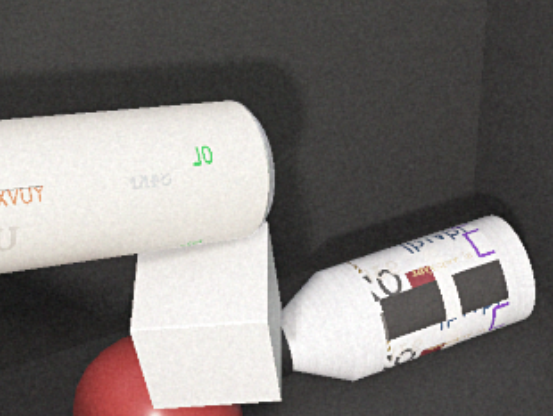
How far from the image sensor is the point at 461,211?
0.712 m

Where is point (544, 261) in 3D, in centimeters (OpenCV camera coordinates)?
(13.9, 2.8, 65.1)

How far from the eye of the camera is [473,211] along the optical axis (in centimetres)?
71.3

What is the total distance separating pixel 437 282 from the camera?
60.0 centimetres

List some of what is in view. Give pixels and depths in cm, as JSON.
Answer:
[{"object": "bottle", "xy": [407, 302], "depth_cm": 59.4}, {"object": "cube", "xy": [209, 322], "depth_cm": 47.4}, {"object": "can", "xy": [70, 188], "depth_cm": 43.4}]

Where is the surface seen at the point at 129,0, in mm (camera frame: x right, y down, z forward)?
(-63, -89, 551)

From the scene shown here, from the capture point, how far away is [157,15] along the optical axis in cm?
56.0

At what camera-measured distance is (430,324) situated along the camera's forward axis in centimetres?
59.8

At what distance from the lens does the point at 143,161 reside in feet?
1.468

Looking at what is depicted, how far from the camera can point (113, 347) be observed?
0.547 m

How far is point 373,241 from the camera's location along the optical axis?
69.6cm
